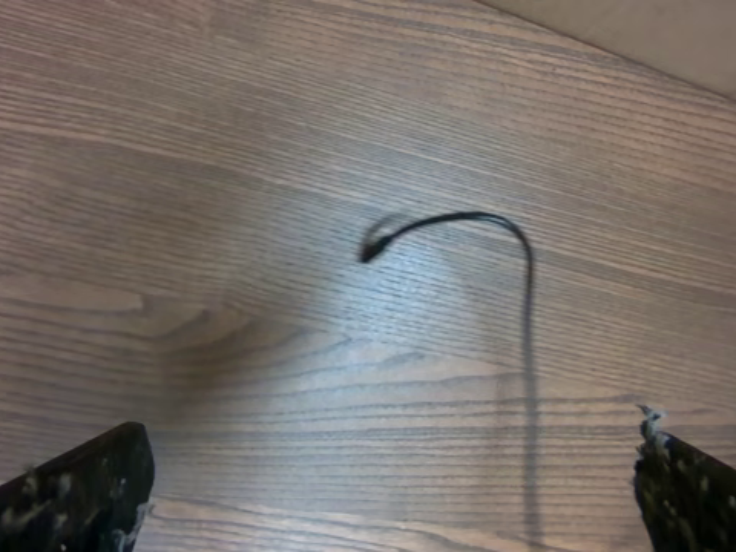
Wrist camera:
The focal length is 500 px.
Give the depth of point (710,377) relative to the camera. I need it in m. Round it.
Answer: 0.39 m.
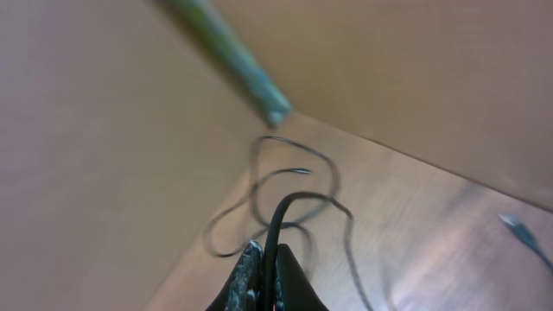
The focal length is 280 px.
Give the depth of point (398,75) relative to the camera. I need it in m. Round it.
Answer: 0.29 m.
